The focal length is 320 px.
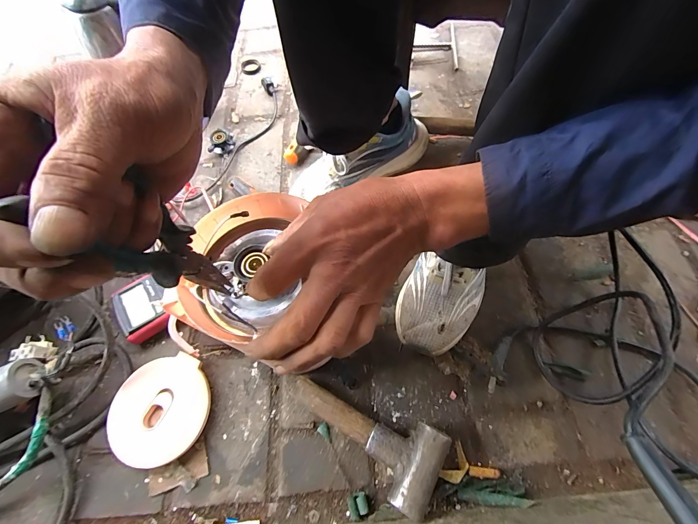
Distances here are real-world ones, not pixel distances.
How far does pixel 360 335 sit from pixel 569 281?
0.42m

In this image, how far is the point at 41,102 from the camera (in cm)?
13.0

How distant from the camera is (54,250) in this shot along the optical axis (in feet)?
0.39

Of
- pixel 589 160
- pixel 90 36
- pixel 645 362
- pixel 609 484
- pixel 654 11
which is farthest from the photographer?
pixel 90 36

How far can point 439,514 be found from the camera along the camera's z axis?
1.190ft

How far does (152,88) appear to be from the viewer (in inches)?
6.09

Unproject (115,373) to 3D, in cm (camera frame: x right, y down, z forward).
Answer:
(-33.1, 15.8, 45.8)

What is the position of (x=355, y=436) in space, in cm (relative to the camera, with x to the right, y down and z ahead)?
(0.8, 20.5, 38.1)

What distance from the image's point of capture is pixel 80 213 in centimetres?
12.3

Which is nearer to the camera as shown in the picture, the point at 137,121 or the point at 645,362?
the point at 137,121

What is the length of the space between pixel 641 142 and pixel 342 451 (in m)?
0.41

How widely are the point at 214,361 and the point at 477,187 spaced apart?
1.362ft

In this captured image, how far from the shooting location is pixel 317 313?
20.9cm

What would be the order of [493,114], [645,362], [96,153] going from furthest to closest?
1. [645,362]
2. [493,114]
3. [96,153]

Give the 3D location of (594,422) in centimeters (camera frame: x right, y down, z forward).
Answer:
(30.0, 19.7, 39.6)

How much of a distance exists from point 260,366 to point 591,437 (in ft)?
1.41

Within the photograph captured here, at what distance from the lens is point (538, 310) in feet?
1.53

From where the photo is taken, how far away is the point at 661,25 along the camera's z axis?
0.507ft

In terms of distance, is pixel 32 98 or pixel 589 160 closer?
pixel 32 98

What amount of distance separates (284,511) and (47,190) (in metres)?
0.41

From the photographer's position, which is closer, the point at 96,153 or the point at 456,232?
the point at 96,153

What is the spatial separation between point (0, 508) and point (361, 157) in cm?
64.7

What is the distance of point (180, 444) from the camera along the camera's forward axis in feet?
1.29
